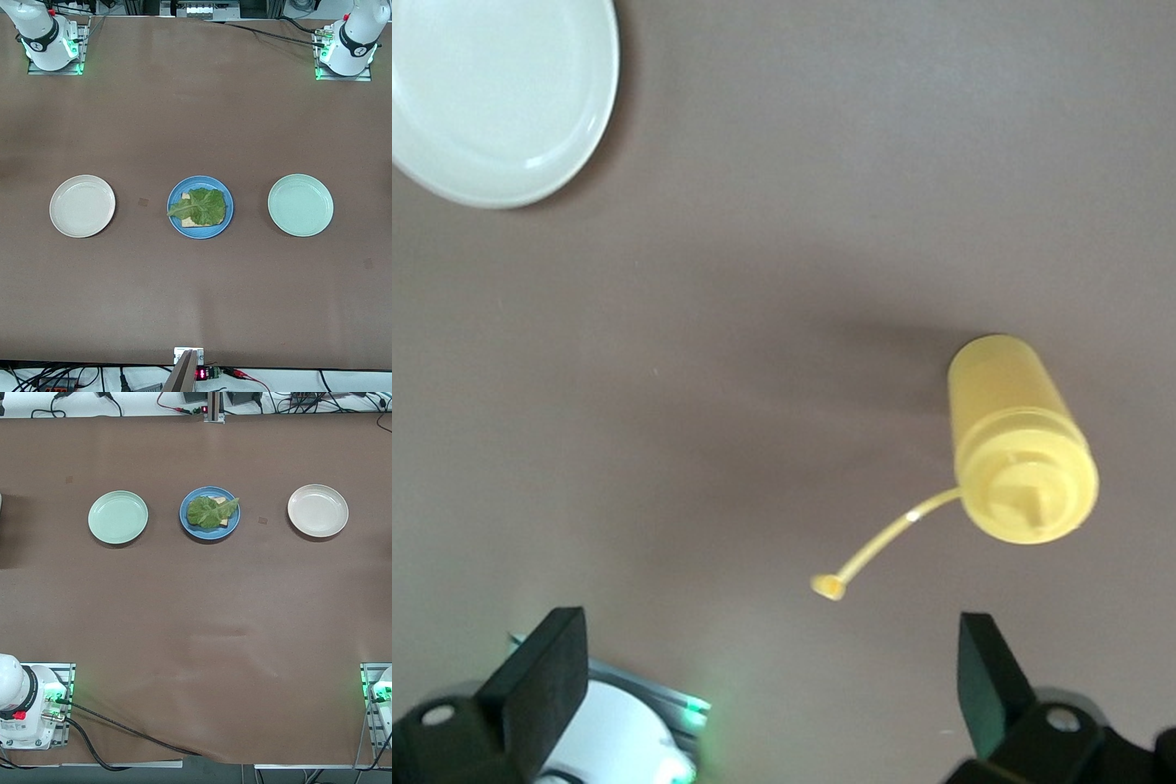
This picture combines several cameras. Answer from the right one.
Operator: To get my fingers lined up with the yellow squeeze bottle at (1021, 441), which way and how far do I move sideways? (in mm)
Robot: Should be 102mm right.
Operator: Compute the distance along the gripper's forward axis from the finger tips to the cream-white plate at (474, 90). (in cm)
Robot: The cream-white plate at (474, 90) is 29cm ahead.
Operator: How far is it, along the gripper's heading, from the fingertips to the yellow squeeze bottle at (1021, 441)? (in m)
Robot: 0.12m.
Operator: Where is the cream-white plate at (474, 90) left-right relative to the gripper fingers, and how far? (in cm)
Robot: 22cm left.
